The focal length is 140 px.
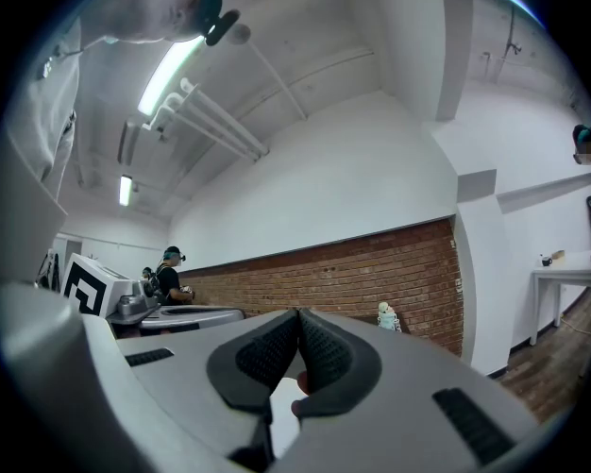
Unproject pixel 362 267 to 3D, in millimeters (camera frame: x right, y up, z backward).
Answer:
(604, -283, -1201)

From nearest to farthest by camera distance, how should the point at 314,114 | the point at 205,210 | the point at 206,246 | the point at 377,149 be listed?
1. the point at 377,149
2. the point at 314,114
3. the point at 206,246
4. the point at 205,210

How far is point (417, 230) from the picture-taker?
1.007m

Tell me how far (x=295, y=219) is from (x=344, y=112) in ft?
4.836

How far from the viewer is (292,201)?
4.958 ft

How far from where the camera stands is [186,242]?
2765 millimetres

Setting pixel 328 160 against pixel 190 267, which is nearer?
pixel 328 160

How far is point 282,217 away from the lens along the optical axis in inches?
60.59

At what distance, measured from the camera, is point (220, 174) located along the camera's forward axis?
243.7 centimetres

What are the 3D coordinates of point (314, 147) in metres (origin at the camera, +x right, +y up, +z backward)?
(0.222, 1.033, -1.488)

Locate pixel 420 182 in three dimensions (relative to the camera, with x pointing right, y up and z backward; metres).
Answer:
(1.048, 0.456, -0.919)

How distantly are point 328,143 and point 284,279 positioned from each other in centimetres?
162.9

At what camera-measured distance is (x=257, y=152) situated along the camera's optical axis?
1911 mm

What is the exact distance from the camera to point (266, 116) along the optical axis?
160.5cm

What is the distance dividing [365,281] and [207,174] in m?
3.146

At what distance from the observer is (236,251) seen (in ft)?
6.028

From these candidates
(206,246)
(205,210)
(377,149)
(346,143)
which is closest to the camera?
(377,149)

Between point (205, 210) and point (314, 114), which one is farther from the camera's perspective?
point (205, 210)

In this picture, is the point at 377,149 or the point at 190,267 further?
the point at 190,267

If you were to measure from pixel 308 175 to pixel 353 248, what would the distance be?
903 mm

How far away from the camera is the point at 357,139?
1250mm

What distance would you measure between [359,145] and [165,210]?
482.4 cm

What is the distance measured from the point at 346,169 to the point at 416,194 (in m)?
0.679
